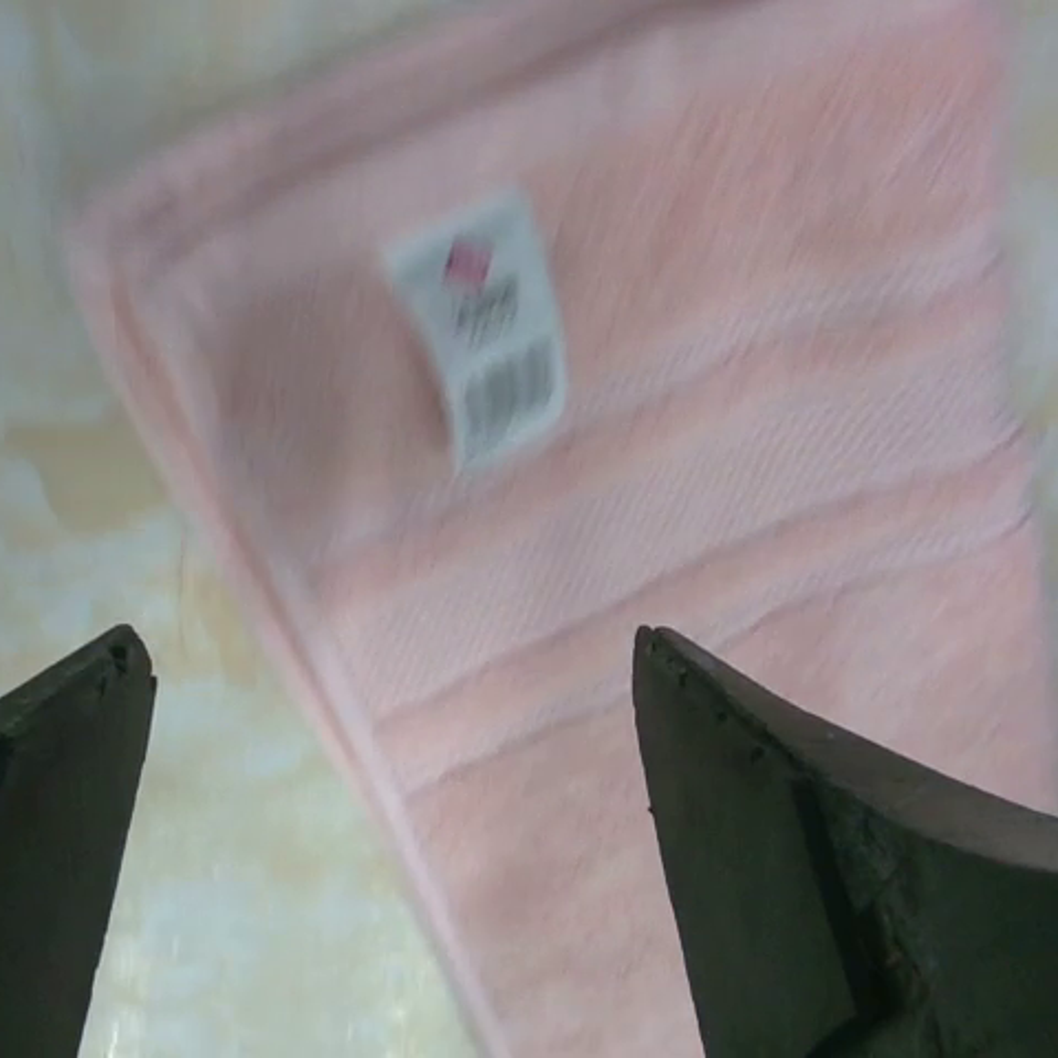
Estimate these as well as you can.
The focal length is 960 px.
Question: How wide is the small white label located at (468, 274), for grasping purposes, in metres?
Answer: I'd put it at 0.030m.

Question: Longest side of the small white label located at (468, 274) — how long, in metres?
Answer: It's about 0.054m long.

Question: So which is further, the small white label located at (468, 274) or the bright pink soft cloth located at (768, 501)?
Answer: The bright pink soft cloth.

